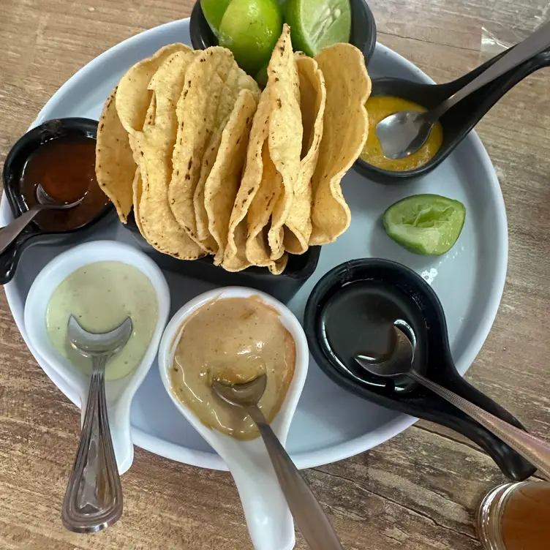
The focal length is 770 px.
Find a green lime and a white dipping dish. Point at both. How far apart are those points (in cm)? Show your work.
Green lime: at (425, 223), depth ~ 44.9 cm
White dipping dish: at (63, 366), depth ~ 39.1 cm
Offset across the image ~ 21.0 cm
Depth offset = 44.9 - 39.1 = 5.8 cm
Straight-line distance = sqrt(offset across the image**2 + depth offset**2) = sqrt(21.0**2 + 5.8**2) = 21.8 cm
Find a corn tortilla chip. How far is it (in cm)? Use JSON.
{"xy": [284, 133], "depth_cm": 35.2}
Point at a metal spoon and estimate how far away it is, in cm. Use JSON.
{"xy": [95, 439], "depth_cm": 35.4}
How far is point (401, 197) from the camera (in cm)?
46.4
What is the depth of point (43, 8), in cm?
51.1
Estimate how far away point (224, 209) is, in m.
0.374
